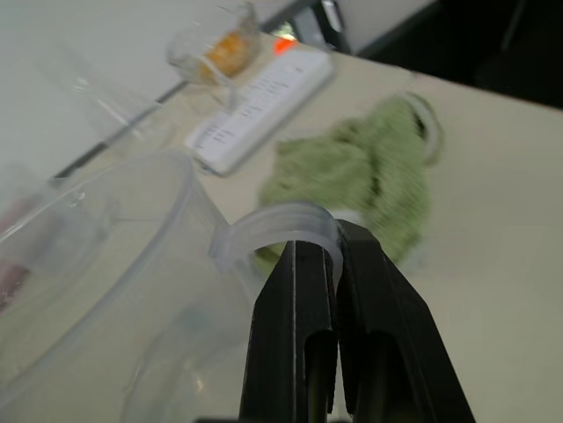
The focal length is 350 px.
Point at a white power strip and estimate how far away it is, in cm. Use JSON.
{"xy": [290, 81], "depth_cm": 39.1}
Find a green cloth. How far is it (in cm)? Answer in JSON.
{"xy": [362, 166], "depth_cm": 21.9}
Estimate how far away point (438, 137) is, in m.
0.226
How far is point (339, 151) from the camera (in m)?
0.241
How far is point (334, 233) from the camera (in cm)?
8.1
